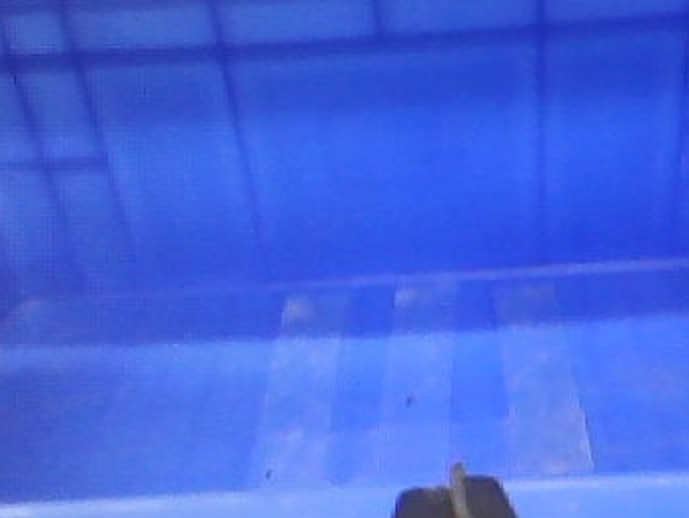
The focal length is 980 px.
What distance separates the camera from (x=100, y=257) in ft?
1.646

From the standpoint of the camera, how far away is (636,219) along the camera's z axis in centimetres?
46.6

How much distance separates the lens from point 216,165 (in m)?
0.469

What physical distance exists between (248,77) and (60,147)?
97 millimetres

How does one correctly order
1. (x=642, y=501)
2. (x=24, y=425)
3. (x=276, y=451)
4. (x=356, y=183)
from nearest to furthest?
(x=642, y=501), (x=276, y=451), (x=24, y=425), (x=356, y=183)

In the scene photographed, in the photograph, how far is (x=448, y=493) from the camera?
10.9 cm

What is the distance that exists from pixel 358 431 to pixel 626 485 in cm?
26.5

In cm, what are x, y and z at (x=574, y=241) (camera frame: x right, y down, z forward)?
(11.3, -0.9, 47.5)

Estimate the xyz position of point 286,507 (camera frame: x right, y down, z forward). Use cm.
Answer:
(-0.9, 3.8, 15.1)

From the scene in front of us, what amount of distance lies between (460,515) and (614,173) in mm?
377

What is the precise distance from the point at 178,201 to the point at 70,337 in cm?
8.4

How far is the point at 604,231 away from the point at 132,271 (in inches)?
9.24

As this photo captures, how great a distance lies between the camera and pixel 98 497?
39.6 cm

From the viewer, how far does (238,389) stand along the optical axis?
1.445 feet

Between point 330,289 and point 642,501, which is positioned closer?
point 642,501

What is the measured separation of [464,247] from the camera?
48.2 cm

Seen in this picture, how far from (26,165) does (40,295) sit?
0.072 m

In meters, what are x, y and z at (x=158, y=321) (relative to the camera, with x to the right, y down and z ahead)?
(-0.090, 0.030, 0.491)

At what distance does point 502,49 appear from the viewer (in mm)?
428

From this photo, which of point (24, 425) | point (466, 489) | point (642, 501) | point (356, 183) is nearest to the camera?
point (466, 489)

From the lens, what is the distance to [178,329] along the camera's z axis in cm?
48.3

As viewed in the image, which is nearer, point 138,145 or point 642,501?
point 642,501
